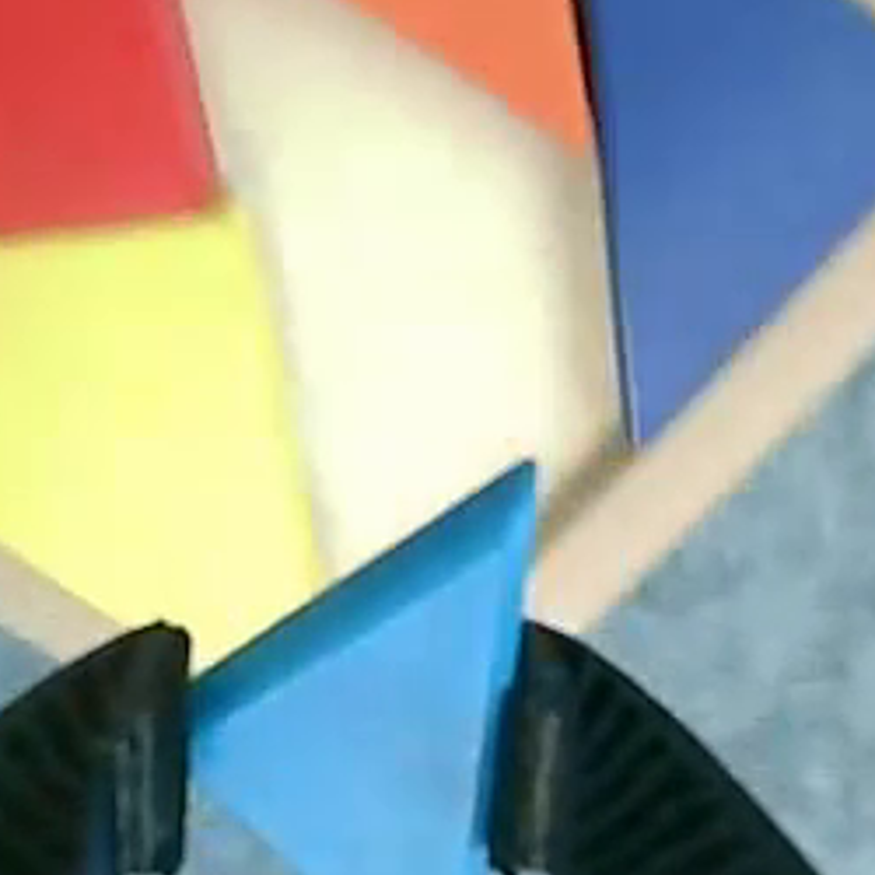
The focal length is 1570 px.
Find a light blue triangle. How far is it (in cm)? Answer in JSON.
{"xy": [344, 733], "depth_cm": 11.3}
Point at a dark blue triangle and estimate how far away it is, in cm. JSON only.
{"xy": [764, 110], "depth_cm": 15.1}
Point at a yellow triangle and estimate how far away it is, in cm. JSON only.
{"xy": [78, 390], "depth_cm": 17.0}
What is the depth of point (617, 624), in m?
0.188
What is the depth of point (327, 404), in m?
0.176
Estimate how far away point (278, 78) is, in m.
0.160
